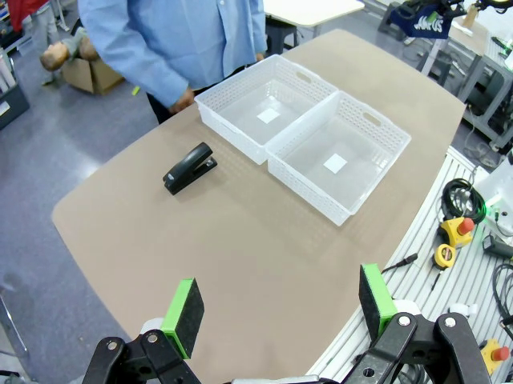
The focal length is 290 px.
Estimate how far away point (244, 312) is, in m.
0.470
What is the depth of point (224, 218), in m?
0.560
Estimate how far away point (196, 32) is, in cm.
63.2
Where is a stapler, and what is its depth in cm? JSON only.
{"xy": [190, 167], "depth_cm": 56.1}
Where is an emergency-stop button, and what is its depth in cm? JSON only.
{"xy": [462, 228], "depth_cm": 64.3}
